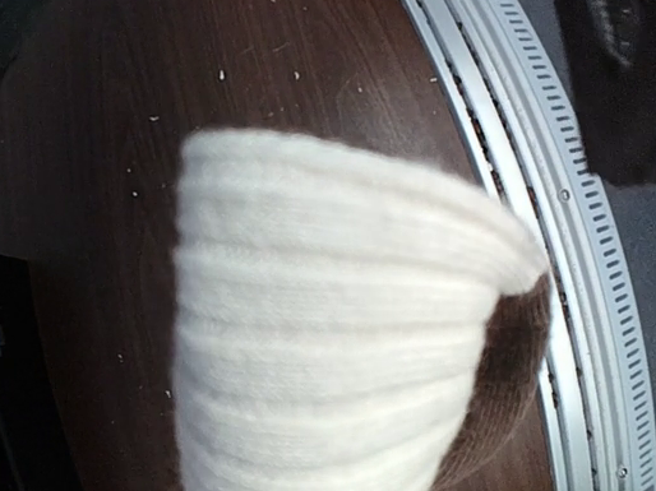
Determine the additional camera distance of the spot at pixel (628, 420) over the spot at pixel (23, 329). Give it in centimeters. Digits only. 4.3
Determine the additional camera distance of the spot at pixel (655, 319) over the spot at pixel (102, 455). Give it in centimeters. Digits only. 4.8
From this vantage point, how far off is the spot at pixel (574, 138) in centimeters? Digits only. 35.5
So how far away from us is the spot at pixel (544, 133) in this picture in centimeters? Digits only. 35.2
